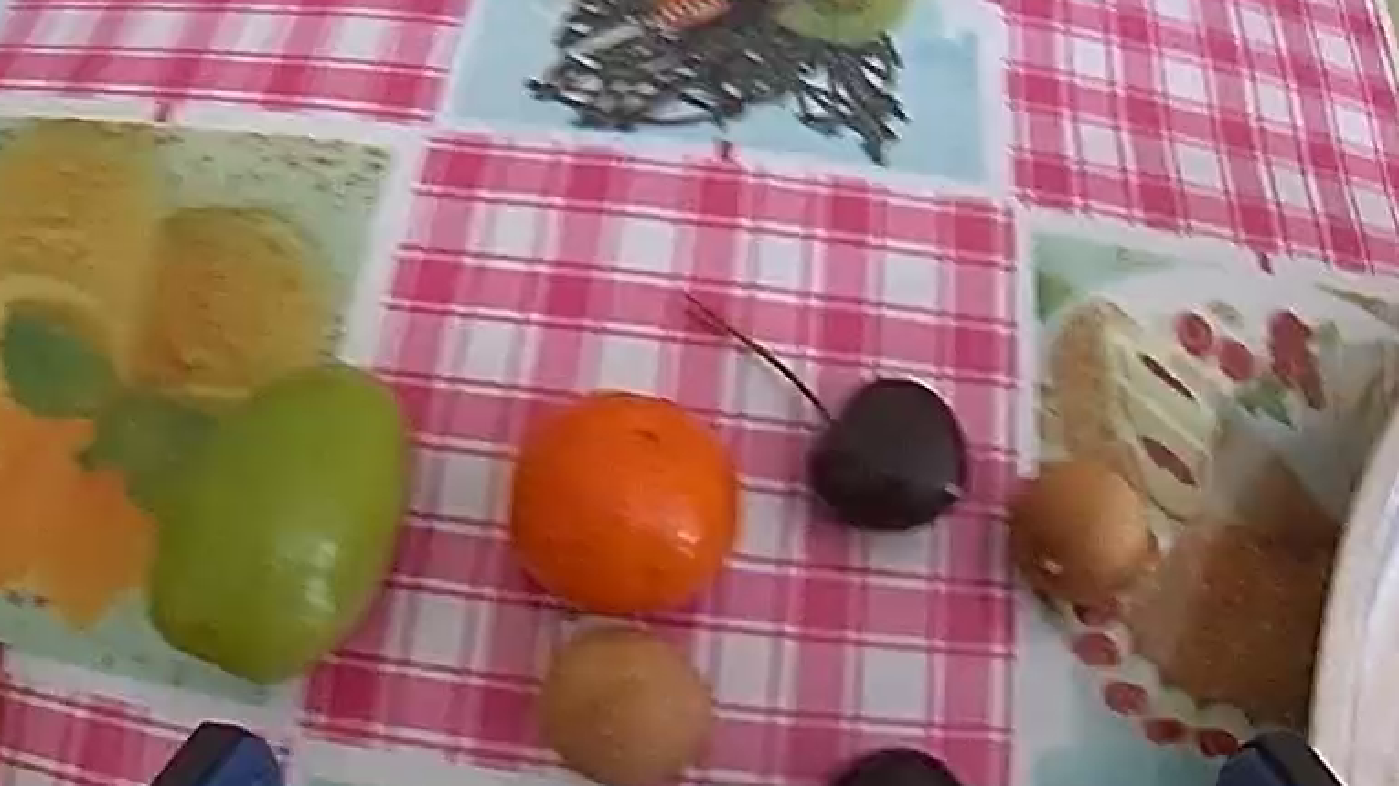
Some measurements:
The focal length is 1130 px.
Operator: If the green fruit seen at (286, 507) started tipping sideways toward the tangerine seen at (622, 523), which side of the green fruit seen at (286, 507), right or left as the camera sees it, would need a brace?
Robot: right
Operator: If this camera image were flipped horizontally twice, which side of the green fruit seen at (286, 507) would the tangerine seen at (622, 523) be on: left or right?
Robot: right
